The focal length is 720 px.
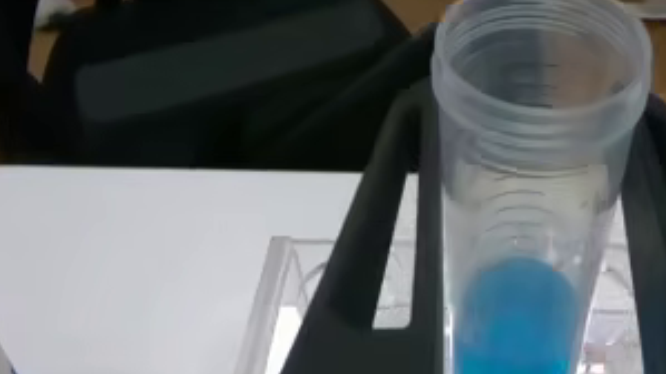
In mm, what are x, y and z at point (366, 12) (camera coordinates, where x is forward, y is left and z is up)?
(534, -26, 130)

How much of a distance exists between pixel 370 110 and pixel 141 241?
0.734 ft

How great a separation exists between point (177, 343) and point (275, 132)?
0.27 m

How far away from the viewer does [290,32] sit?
527mm

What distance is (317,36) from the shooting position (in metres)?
0.52

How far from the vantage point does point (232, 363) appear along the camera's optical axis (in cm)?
29.0

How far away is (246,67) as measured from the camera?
19.90 inches

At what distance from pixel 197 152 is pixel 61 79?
39.7cm

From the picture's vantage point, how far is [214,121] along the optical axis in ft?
1.77

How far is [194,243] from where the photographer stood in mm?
333

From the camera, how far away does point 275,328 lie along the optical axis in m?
0.22

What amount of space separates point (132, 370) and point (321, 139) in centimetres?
25.9

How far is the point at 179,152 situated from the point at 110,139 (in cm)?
6.5

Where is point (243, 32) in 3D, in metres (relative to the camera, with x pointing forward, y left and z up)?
(0.531, 0.062, 0.112)

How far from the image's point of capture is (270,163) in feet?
1.76

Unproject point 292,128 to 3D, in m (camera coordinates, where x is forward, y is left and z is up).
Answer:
(0.535, 0.027, 0.043)

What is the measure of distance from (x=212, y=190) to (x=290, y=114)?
0.628ft

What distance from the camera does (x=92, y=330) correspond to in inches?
12.20
